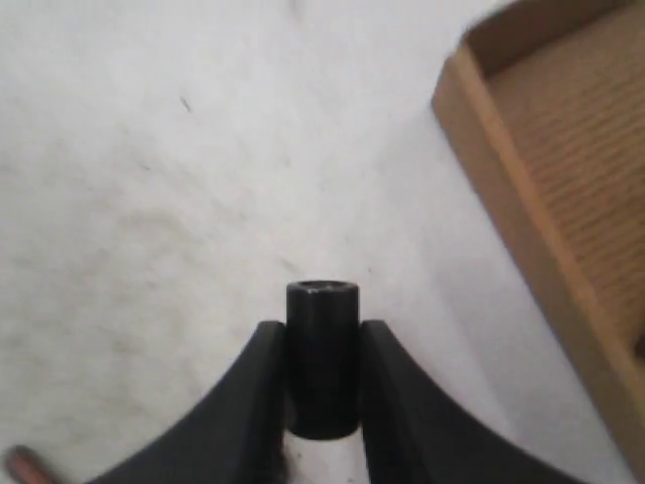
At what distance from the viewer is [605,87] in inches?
6.47

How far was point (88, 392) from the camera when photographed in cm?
16.3

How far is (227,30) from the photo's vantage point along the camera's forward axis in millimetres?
164

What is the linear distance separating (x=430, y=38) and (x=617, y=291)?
103mm

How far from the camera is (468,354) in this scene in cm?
16.3

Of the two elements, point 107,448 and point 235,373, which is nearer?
point 235,373

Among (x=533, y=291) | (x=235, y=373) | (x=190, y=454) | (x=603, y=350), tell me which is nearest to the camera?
(x=190, y=454)

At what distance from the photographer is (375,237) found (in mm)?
164

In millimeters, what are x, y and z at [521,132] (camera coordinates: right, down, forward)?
(65, -29, 164)

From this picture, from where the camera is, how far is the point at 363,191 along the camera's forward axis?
16.5 centimetres

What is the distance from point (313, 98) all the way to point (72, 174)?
84mm

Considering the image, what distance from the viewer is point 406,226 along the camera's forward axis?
165 millimetres

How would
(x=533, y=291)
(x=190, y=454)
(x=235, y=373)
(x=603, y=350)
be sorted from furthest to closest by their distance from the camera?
(x=533, y=291) > (x=603, y=350) > (x=235, y=373) > (x=190, y=454)

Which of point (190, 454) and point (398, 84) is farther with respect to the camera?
point (398, 84)

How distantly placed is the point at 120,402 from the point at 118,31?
0.122m

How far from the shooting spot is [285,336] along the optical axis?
10.8cm

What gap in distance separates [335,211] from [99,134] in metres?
0.082

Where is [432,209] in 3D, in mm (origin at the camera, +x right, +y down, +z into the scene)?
(36, -4, 165)

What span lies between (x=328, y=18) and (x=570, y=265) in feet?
0.350

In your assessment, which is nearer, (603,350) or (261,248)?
(603,350)

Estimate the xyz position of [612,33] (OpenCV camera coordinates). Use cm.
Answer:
(9.6, -6.2, 16.5)

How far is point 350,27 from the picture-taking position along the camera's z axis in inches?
6.47

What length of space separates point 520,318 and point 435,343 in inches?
1.15
